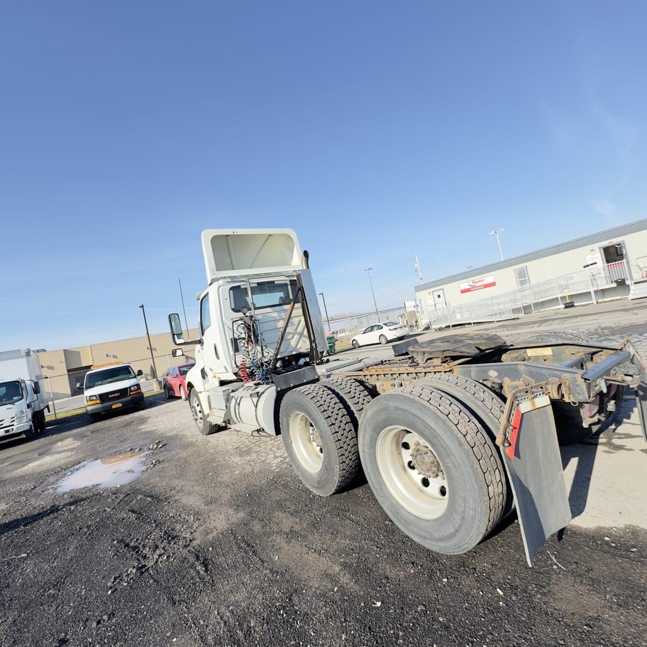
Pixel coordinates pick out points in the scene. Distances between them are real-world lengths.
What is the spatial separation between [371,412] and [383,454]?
35 centimetres

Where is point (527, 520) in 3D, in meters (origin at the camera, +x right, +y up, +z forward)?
(1.17, -1.13, 2.11)

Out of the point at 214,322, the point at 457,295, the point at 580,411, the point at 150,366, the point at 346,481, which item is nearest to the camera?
the point at 580,411

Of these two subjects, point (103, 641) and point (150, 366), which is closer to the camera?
point (103, 641)

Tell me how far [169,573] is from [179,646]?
2.67 ft

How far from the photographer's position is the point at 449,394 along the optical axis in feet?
8.43

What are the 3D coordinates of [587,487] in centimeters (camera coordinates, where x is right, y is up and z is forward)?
(219, -136, 305)

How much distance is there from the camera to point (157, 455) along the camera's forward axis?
650 centimetres

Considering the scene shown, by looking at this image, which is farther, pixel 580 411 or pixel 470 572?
pixel 580 411

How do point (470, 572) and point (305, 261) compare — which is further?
point (305, 261)

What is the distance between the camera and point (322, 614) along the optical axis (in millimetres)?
2141

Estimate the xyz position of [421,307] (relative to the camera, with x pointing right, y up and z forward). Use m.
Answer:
(8.15, 1.32, 30.67)

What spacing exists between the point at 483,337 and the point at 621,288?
2296 centimetres

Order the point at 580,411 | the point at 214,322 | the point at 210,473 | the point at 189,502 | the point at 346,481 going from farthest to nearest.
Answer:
the point at 214,322
the point at 210,473
the point at 189,502
the point at 346,481
the point at 580,411

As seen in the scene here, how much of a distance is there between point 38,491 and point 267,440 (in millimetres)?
3472

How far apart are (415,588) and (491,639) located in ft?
1.64

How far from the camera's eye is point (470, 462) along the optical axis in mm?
2176

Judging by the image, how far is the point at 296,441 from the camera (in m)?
4.04

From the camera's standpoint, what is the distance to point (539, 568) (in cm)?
223

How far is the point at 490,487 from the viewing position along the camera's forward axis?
85.0 inches

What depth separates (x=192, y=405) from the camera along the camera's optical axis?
25.5ft

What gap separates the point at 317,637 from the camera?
6.53 feet

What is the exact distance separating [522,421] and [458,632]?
3.81ft
